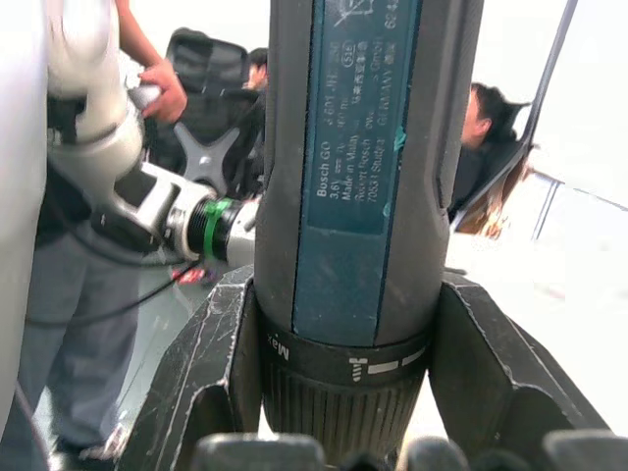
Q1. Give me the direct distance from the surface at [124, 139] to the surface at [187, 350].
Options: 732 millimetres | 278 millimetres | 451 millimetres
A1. 278 millimetres

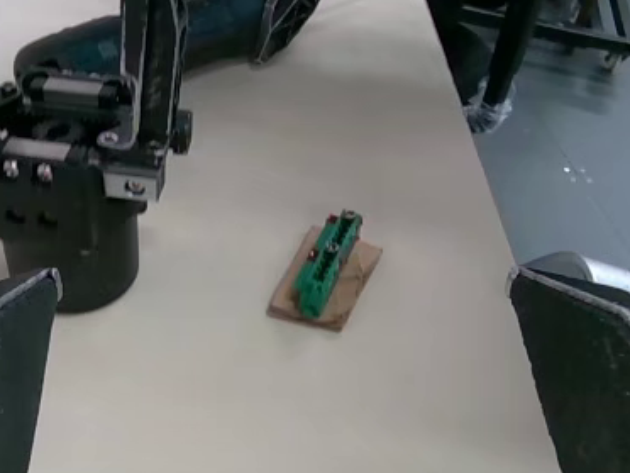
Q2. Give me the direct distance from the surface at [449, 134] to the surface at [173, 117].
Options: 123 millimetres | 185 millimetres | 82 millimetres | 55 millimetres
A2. 185 millimetres

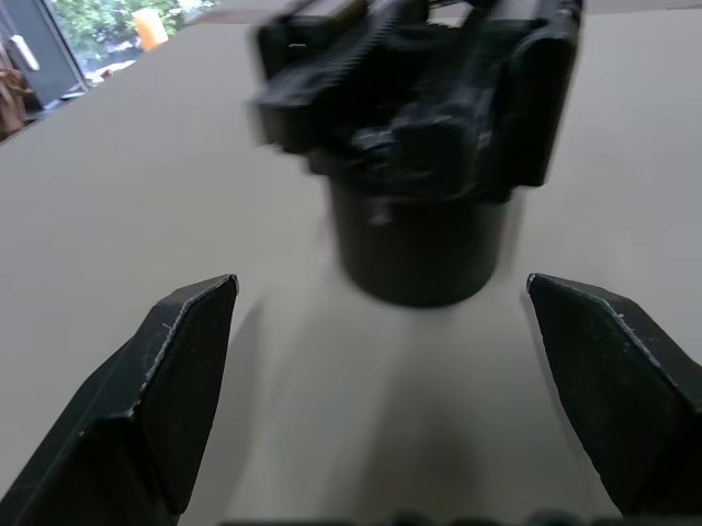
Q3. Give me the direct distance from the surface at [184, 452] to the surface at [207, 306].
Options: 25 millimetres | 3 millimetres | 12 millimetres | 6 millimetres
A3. 25 millimetres

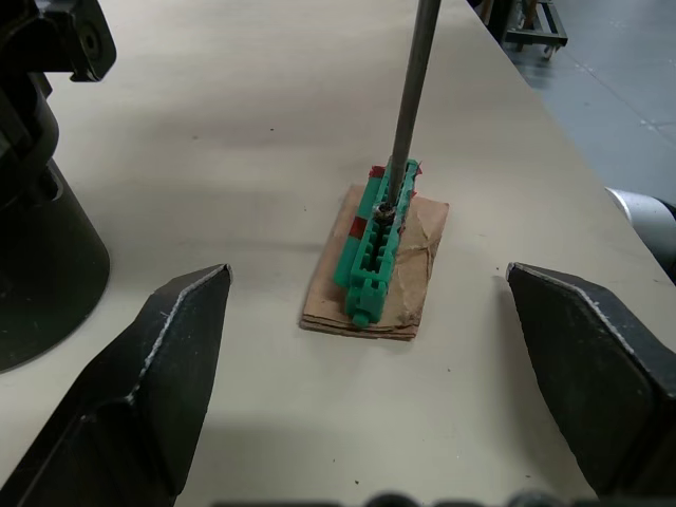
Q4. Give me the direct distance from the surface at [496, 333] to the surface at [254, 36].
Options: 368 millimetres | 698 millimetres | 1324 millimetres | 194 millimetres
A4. 194 millimetres

